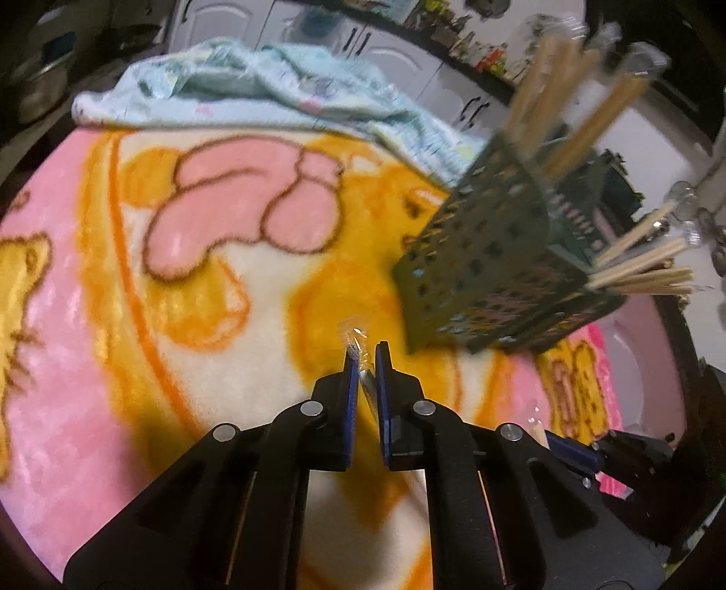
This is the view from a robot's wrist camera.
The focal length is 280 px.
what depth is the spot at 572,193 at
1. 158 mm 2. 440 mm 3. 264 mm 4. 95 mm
1
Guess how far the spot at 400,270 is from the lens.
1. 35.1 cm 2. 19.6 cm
2
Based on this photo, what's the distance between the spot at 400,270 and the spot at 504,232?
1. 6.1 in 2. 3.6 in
2
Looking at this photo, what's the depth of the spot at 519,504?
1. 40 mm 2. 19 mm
1
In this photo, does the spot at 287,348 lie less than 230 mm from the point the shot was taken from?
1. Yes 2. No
1
